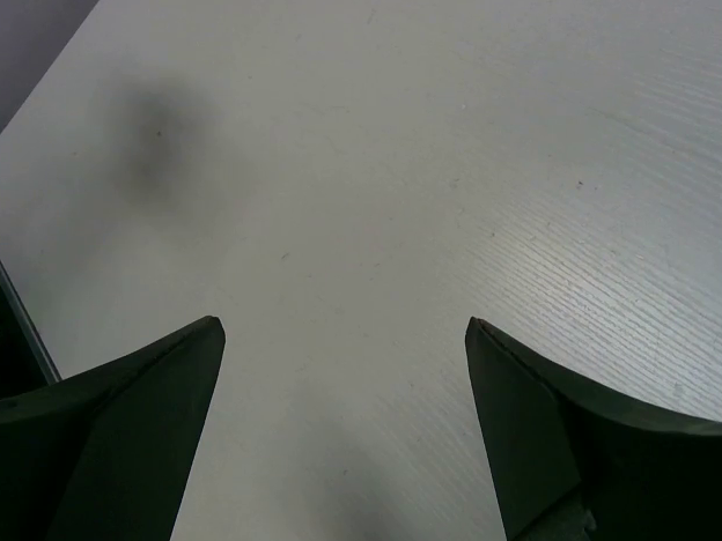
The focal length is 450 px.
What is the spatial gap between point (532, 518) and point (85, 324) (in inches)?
15.52

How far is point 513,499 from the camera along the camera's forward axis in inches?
4.10

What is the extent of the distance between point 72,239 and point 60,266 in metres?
0.027

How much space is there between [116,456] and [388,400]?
0.602 ft

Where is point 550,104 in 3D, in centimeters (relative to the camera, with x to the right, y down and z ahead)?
(11.1, -9.7, 26.5)

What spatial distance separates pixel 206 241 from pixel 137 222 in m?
0.087

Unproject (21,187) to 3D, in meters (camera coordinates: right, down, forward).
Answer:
(-0.369, -0.090, 0.489)

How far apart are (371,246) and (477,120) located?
0.334 feet

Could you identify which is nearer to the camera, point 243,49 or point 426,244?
point 426,244

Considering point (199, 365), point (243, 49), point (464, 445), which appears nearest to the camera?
point (199, 365)

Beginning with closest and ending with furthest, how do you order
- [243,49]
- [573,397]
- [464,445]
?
[573,397], [464,445], [243,49]

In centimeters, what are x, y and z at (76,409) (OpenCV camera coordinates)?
(-4.7, 2.3, 7.4)

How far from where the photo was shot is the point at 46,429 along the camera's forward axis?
6.7 centimetres

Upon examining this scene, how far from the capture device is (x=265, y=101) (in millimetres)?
367

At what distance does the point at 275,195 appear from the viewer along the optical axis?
333mm

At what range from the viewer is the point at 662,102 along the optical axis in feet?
0.786

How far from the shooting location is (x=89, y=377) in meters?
0.092

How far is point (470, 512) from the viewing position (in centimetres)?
22.0

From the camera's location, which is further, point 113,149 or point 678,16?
point 113,149

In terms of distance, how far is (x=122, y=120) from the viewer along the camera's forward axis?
1.460 ft

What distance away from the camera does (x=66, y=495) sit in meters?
0.071

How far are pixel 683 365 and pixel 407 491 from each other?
14.6 centimetres
